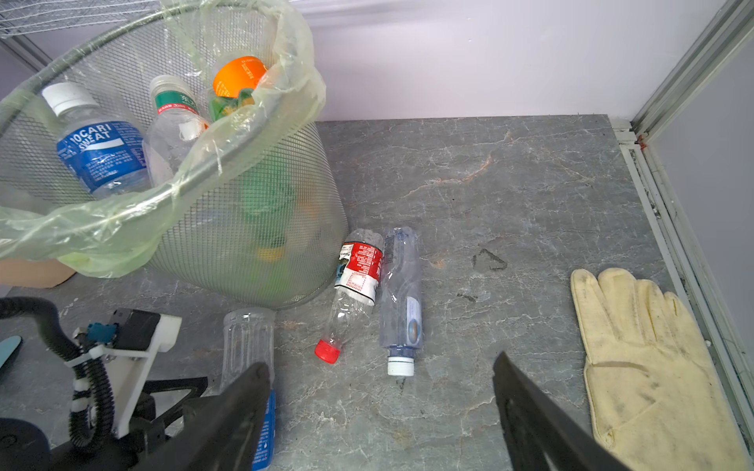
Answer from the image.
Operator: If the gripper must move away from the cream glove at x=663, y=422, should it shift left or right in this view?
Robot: Left
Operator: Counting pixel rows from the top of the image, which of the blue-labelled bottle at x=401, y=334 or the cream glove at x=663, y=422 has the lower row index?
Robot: The blue-labelled bottle
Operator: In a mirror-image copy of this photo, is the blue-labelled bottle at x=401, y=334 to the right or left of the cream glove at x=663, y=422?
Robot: Right
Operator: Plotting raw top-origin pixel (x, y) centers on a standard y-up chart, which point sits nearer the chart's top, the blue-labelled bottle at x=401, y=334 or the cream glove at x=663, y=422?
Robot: The cream glove
